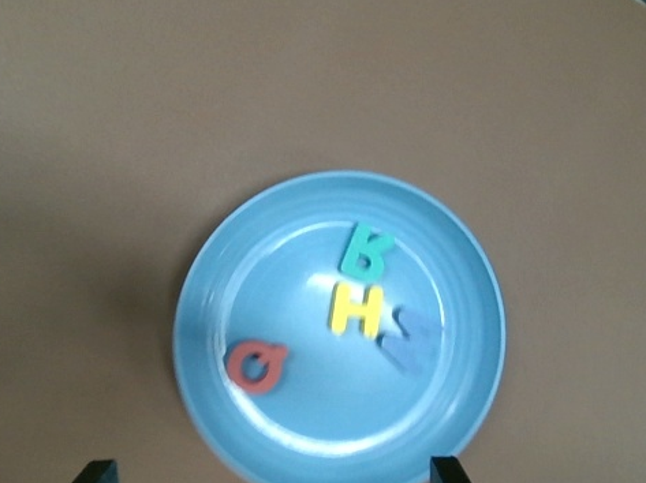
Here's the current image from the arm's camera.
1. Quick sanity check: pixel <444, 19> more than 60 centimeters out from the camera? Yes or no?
No.
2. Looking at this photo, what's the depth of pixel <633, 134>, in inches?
14 inches.
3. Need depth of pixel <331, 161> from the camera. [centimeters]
33 centimeters.
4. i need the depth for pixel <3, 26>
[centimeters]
31 centimeters.
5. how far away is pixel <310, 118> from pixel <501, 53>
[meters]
0.13 meters.
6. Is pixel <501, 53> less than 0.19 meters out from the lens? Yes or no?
No.
